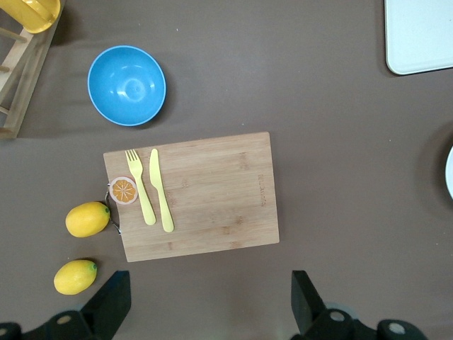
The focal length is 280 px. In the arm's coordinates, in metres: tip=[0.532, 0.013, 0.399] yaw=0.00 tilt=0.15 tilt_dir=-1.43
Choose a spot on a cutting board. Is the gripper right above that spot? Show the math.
Cutting board: at (205, 191)
Going straight down, the gripper lands at: (219, 158)
Gap right in the picture ≈ -0.029 m
Gap up in the picture ≈ -0.066 m
Picture right, in the arm's axes = (cos(yaw), sin(yaw)) = (cos(0.00), sin(0.00)) = (1.000, 0.000)
Picture up, in the arm's axes = (-sin(yaw), cos(yaw)) = (0.000, 1.000)
Move = gap right * picture right + gap up * picture up = -0.029 * (1.000, 0.000) + (-0.066) * (0.000, 1.000) = (-0.029, -0.066) m
New position = tip + move = (0.532, 0.013) + (-0.029, -0.066) = (0.503, -0.053) m
Length of the move = sqrt((-0.029)^2 + (-0.066)^2) = 0.072 m
Lined up (within 0.02 m)? 0.072 >= 0.02, so no
